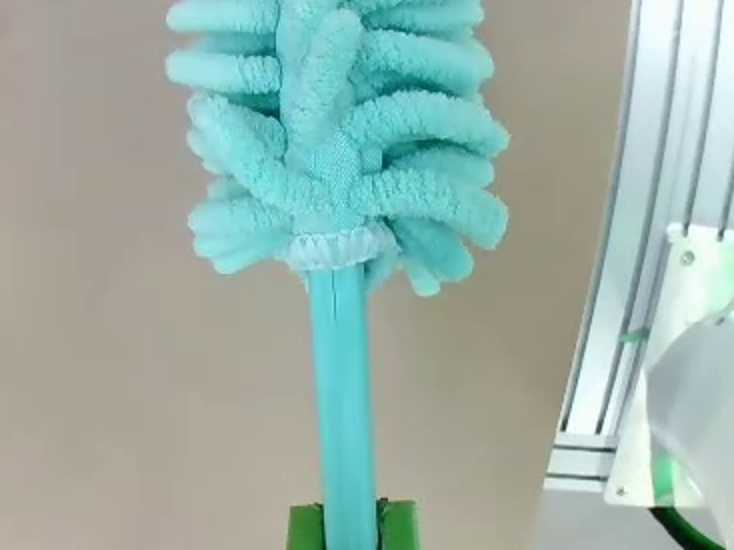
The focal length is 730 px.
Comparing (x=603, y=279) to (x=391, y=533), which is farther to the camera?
(x=603, y=279)

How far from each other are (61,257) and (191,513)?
0.18 meters

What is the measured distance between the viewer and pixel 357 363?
12.2 cm

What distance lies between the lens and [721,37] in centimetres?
44.4

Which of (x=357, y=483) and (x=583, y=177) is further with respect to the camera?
(x=583, y=177)

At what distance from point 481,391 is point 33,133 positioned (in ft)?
0.92

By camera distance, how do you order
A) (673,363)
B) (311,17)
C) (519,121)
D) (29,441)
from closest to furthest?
(311,17) → (519,121) → (29,441) → (673,363)

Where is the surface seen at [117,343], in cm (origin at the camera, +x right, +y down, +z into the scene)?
(-14.1, 3.7, 39.3)

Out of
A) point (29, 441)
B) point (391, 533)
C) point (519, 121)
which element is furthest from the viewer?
point (29, 441)

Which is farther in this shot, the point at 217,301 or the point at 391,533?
the point at 217,301

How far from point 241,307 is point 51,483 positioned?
195mm

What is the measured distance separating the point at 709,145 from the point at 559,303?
0.20 m

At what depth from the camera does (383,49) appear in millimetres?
112

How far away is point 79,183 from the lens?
35.8 cm

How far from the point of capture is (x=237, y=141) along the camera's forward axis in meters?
0.11

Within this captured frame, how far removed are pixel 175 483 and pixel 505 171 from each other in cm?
27.2

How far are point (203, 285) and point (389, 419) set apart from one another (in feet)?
0.42

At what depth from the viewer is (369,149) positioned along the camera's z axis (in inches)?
4.58

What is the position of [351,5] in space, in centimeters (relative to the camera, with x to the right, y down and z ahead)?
(-0.2, -4.4, 11.3)

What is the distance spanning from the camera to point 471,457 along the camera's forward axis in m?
0.41

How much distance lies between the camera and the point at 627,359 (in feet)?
1.77

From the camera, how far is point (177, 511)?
17.31 inches

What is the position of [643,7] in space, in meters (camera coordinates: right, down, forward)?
(0.185, -0.180, 0.441)
